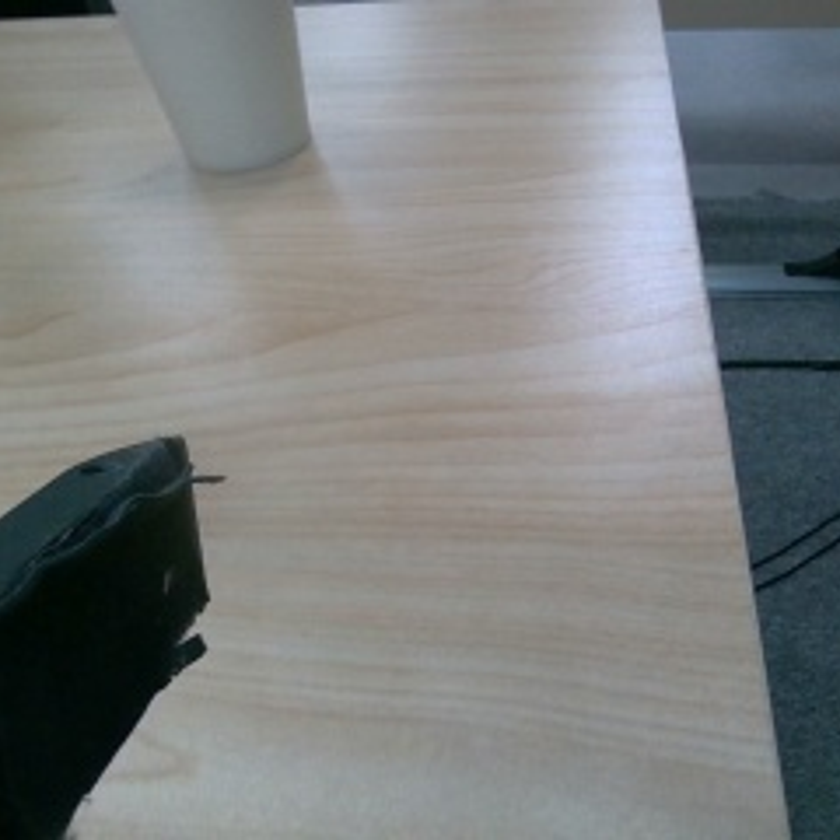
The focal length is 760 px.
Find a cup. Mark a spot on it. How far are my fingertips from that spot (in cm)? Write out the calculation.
Where the fingertips would meet: pixel (568, 464), depth ≈ 11.2 cm
Cup: pixel (215, 43), depth ≈ 27.2 cm
Forward = object depth - fingertip depth = 27.2 - 11.2 = 16.0 cm
Right of the fingertips ≈ -11.4 cm
Down from the fingertips ≈ -14.2 cm
Total distance = sqrt(forward^2 + right^2 + down^2) = sqrt(16.0^2 + (-11.4)^2 + (-14.2)^2) = 24.2 cm
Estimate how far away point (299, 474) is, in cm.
18.0
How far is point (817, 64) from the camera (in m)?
2.156
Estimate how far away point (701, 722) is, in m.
0.130
